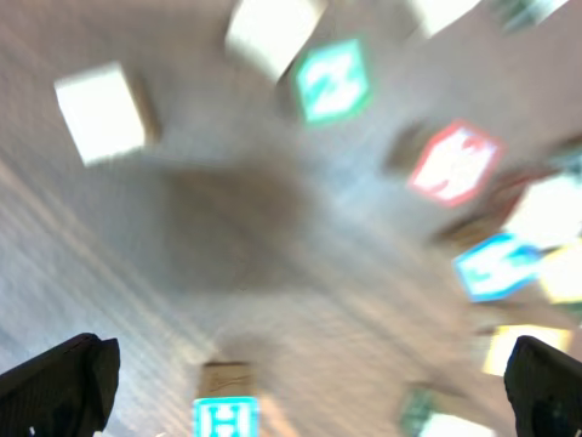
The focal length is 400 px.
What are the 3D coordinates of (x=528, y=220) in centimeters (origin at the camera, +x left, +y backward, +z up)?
(-12.5, -20.5, -0.1)

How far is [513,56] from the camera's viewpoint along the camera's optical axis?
220 mm

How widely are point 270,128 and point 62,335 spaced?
163mm

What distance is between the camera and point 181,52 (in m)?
0.200

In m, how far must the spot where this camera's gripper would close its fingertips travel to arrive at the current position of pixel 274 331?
0.142

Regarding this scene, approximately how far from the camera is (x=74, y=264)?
0.699 ft

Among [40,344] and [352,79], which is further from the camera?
[40,344]

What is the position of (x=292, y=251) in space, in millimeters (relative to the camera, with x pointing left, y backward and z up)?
(-1, -226, -19)

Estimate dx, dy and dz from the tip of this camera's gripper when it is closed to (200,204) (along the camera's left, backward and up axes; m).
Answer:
(0.050, -0.120, 0.041)

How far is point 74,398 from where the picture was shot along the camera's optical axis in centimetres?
8.8

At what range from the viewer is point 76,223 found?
210 millimetres

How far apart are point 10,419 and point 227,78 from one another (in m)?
0.173

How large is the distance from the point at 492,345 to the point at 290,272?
121 mm

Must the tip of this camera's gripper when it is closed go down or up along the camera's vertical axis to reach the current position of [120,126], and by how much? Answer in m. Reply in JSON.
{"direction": "up", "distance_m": 0.074}

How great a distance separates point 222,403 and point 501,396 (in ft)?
0.614

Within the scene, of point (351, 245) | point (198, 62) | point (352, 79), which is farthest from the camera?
point (351, 245)

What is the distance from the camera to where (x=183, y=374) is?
0.761 feet

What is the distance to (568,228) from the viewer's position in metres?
0.209

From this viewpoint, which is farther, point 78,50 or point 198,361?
point 198,361

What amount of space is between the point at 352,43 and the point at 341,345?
0.569ft

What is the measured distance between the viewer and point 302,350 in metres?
0.238

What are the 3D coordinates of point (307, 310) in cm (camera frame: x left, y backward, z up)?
(-1.0, -23.3, -5.4)

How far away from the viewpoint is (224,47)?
0.202m

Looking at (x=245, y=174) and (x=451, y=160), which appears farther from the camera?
(x=245, y=174)

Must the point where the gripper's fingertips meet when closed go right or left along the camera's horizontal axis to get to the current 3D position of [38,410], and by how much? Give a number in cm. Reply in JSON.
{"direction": "left", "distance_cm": 5.1}

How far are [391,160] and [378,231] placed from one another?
4.1 centimetres

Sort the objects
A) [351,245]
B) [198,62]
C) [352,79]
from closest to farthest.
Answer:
[352,79] → [198,62] → [351,245]
